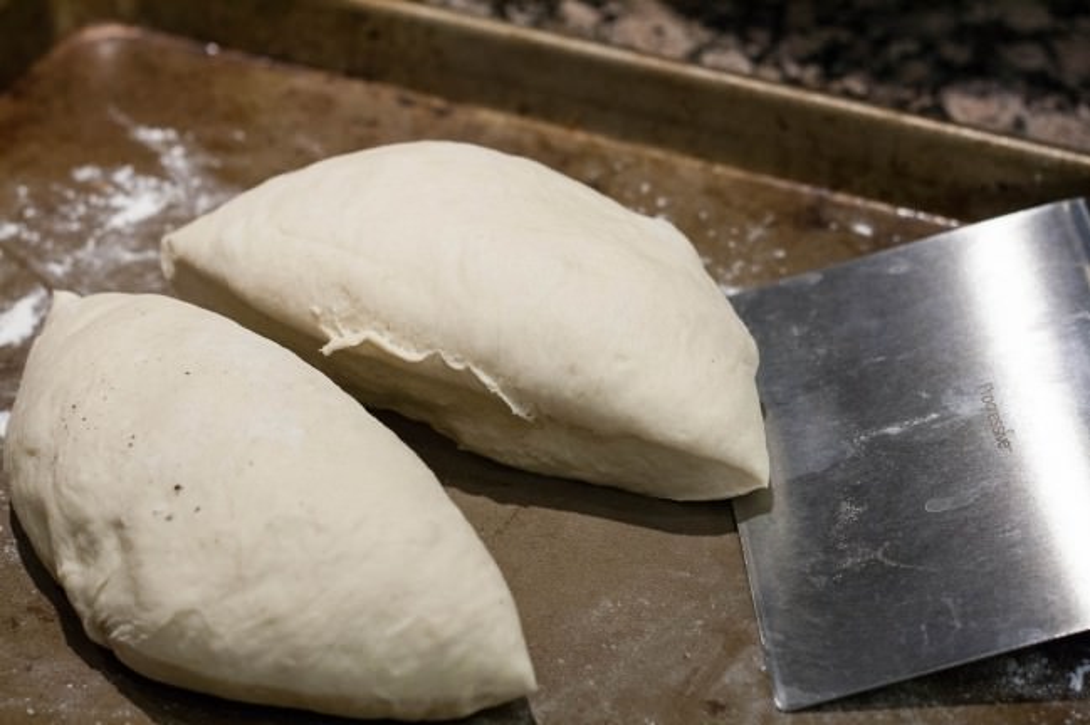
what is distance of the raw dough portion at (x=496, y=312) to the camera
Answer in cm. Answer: 49.0 cm
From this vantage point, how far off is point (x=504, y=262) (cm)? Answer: 49.6 cm
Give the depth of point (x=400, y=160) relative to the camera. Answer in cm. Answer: 53.1 cm
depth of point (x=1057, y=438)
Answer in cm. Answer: 49.3 cm
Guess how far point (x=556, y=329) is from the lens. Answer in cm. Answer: 48.7 cm
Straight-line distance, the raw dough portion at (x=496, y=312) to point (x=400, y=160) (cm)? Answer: 7.1 cm
